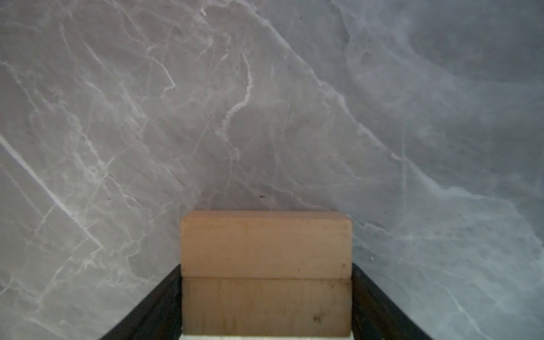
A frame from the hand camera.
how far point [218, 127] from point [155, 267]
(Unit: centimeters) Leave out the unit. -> 7.5
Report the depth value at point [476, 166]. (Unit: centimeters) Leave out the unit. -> 9.6
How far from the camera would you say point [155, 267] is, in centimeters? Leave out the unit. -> 9.9
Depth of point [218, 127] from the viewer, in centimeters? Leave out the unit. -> 9.7
